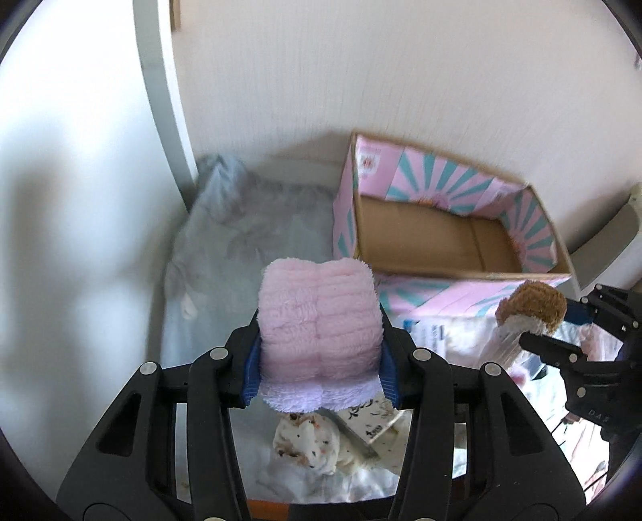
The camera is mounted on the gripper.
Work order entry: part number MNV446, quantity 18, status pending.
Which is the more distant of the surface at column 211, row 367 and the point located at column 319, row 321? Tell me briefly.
It's the point located at column 319, row 321.
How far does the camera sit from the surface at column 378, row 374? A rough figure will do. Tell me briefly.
The depth is 4 inches.
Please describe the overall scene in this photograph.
A black robotic gripper with blue inner pads holds a fluffy pink item in the foreground. Behind it, an open cardboard box with a pink and turquoise ray pattern rests among wrinkled grey material and assorted soft or wrapped items. Pale walls surround the area, and part of a second black gripper is visible on the right near a brown and white fuzzy object.
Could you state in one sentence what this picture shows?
The picture shows a black gripper grasping a fluffy pink item in front of an open, patterned cardboard box and a collection of assorted objects.
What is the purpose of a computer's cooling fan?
A cooling fan moves air through the computer to carry heat away from its components.
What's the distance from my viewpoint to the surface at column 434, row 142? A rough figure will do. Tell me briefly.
Around 11 inches.
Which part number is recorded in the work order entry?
MNV446
